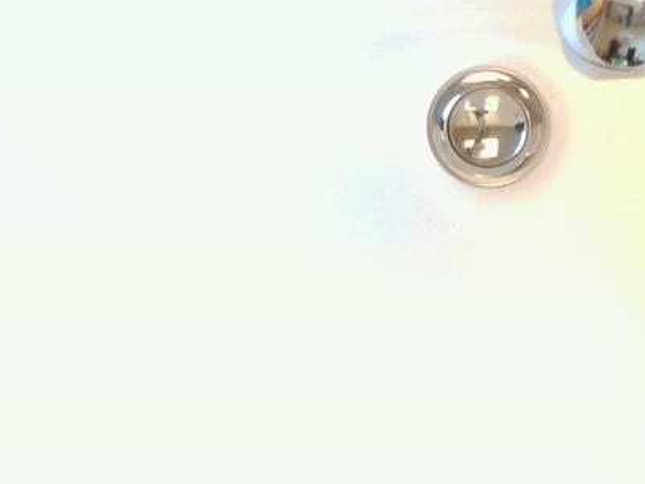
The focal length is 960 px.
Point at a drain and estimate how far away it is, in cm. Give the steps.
Pixel: (490, 127)
Opposite edges: (428, 127), (545, 127)
Apparent span = 545 − 428 = 117 px
Physical span ≈ 5.4 cm
Distance = focal length × physical span ÷ apparent span = 960 × 5.4 ÷ 117 = 44.3 cm
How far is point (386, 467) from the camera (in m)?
0.44
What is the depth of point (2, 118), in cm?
45.5
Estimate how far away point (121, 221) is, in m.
0.45
